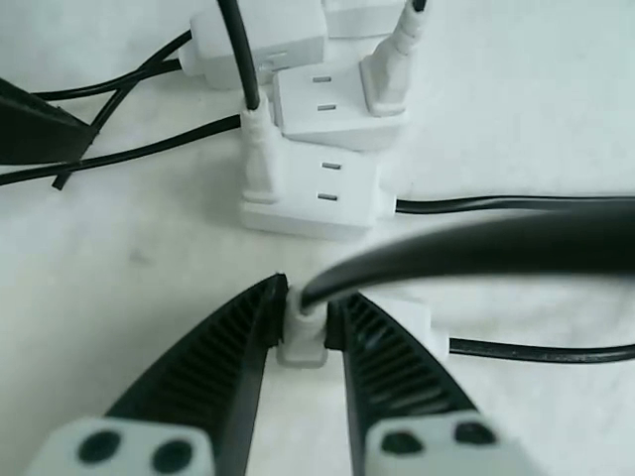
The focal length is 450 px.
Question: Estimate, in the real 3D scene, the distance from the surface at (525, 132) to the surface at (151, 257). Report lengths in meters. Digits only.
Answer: 0.155

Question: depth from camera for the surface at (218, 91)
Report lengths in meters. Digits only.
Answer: 0.186

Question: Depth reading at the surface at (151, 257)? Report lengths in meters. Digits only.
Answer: 0.165

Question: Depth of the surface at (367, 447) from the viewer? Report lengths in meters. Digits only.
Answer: 0.075

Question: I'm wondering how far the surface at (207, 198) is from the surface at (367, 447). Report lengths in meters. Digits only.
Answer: 0.120

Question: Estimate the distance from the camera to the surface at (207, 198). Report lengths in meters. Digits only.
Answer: 0.173

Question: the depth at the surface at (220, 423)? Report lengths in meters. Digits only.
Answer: 0.081

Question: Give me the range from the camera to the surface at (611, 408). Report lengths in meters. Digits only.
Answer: 0.157

